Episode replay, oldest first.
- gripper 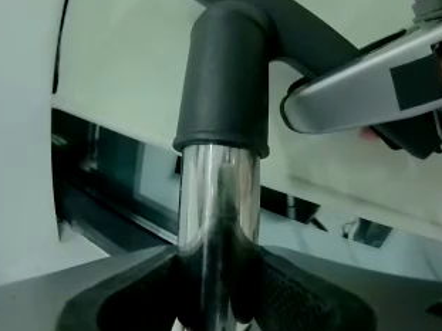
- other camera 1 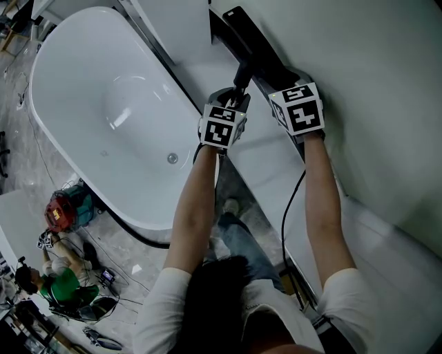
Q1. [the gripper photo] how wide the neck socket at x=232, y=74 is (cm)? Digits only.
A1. 3.7

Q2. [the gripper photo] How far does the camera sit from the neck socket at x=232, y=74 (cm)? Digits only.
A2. 8.7

